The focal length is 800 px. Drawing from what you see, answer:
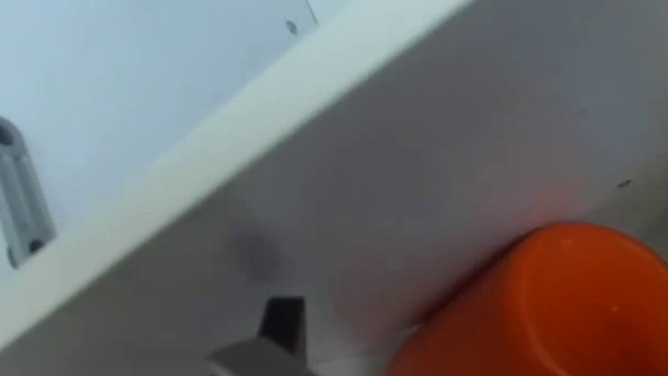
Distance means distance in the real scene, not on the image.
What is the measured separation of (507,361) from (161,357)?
8.3 centimetres

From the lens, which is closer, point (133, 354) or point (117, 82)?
point (133, 354)

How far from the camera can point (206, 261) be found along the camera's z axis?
0.130 metres

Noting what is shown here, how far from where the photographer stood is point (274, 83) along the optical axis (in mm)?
101

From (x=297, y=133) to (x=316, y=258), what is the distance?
5.5cm

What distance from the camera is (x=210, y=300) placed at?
0.147 metres

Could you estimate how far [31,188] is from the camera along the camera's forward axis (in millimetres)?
204

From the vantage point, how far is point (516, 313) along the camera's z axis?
19.3 cm

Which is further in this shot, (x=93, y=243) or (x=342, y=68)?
(x=93, y=243)

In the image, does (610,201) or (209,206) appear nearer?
(209,206)

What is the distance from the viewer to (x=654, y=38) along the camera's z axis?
12.3cm

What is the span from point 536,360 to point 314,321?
0.179 ft

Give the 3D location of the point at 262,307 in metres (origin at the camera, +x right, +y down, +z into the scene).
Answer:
(-0.015, 0.025, 0.167)

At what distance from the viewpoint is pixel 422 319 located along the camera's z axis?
0.261m

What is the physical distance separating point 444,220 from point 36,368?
82 mm

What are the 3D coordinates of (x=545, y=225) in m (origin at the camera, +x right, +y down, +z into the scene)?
(0.056, 0.010, 0.209)

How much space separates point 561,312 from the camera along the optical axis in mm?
194
